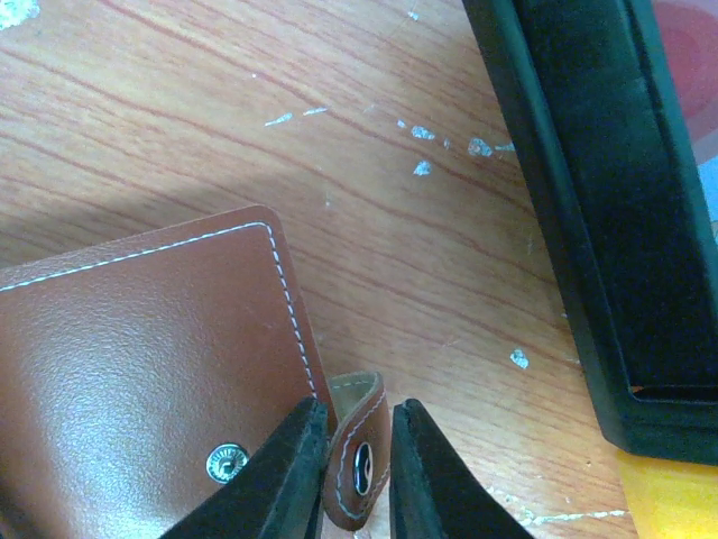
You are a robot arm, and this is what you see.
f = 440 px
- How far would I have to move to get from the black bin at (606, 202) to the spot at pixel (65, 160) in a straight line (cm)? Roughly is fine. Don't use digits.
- twelve centimetres
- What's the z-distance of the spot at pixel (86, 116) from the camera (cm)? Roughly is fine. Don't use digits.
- ten centimetres
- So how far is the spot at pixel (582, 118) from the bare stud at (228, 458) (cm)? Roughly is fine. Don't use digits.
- eleven centimetres
